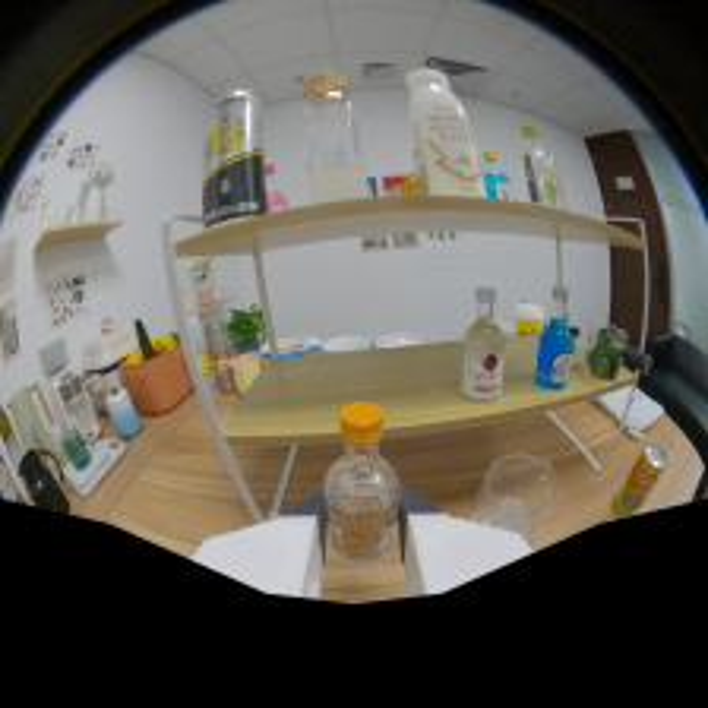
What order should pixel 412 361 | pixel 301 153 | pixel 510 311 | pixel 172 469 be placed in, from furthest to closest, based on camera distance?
pixel 510 311 → pixel 301 153 → pixel 172 469 → pixel 412 361

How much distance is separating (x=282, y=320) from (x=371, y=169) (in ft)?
4.403

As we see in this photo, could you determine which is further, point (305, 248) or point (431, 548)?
point (305, 248)

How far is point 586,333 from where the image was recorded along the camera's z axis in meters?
2.044

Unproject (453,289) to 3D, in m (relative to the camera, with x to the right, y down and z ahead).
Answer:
(0.753, -0.508, 1.962)

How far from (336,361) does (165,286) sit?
3.760 feet

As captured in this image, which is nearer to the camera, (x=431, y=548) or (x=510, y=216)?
(x=431, y=548)

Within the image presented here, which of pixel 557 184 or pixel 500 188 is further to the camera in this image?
pixel 500 188

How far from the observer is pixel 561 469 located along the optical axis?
0.291 meters

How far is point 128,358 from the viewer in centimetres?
53.8

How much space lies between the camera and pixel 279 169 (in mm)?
1673

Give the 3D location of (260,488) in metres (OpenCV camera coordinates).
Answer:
(-0.137, 0.194, 0.356)

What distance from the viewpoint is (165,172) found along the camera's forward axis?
0.891 metres

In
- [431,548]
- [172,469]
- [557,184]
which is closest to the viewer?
[431,548]

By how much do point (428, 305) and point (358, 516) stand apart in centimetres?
203.5

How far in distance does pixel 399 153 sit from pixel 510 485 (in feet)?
7.127

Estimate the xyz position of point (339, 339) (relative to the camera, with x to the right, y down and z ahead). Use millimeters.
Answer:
(-36, -41, 695)

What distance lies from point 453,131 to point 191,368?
27.8cm

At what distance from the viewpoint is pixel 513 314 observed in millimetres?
2012

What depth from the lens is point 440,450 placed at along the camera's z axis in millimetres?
399

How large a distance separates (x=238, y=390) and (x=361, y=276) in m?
1.498

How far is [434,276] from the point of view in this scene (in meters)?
1.935

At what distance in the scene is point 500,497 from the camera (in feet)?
0.663
